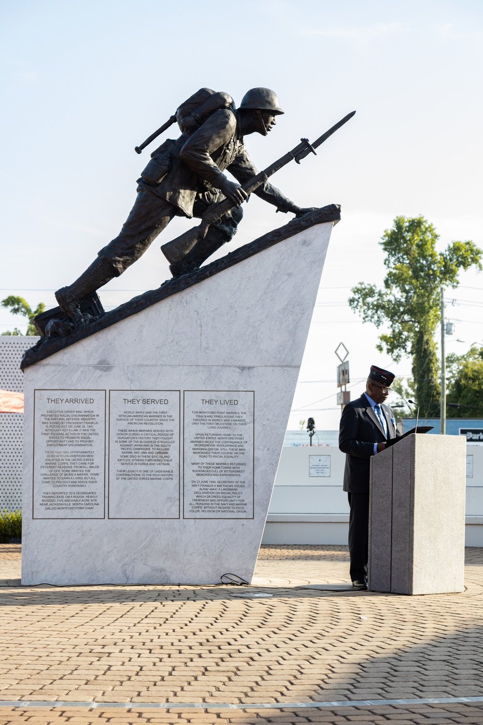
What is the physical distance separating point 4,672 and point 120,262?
4.79 meters

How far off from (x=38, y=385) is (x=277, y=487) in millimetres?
7837

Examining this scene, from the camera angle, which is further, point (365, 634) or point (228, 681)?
point (365, 634)

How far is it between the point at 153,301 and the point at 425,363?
1542 inches

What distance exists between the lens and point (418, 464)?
682cm

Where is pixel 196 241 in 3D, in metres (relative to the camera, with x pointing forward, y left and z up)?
(8.22, 0.46, 1.24)

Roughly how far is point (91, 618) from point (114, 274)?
3742 mm

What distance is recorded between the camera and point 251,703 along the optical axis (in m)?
3.57

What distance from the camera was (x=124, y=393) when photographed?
7566 mm

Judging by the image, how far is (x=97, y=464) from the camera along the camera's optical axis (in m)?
7.49

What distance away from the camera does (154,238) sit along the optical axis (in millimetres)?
8250

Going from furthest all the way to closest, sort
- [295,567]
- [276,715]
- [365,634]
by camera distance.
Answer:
1. [295,567]
2. [365,634]
3. [276,715]

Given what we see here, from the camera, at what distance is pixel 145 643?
478 centimetres

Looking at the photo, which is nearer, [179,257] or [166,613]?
[166,613]

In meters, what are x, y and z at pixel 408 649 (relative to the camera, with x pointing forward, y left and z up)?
(4.68, -0.97, -1.67)

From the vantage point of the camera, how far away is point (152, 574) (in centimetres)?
748

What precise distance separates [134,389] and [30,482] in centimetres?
129

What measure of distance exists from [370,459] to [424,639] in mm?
2457

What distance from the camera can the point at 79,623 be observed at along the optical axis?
5.41 metres

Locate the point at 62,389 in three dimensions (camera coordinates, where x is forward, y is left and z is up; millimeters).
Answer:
(7559, 1692, -253)

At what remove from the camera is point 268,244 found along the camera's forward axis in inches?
306

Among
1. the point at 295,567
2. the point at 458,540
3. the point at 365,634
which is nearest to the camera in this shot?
the point at 365,634

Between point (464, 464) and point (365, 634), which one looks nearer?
point (365, 634)
